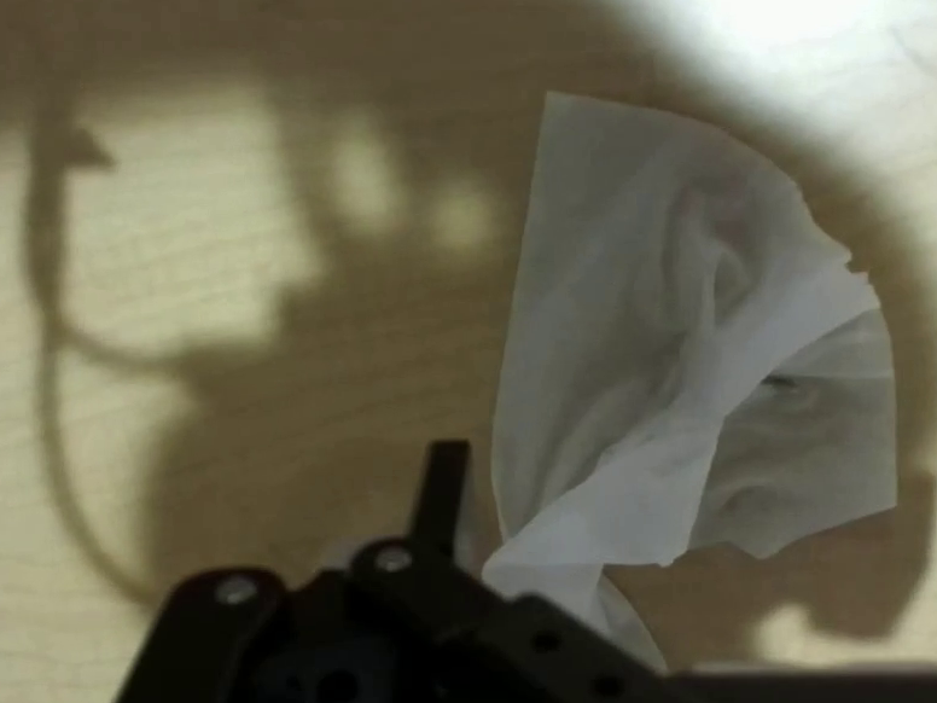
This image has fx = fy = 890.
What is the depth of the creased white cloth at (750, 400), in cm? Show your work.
Physical size: about 10.2 cm
Edges: (504, 361), (894, 424)
Size in pixels = sqrt((894 - 504)^2 + (424 - 361)^2) = 395 px
Distance = focal length * physical size / size in pixels = 890 * 10.2 / 395 = 23.0 cm
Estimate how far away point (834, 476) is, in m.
0.234
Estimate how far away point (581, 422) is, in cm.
23.7
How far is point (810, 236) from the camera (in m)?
0.217
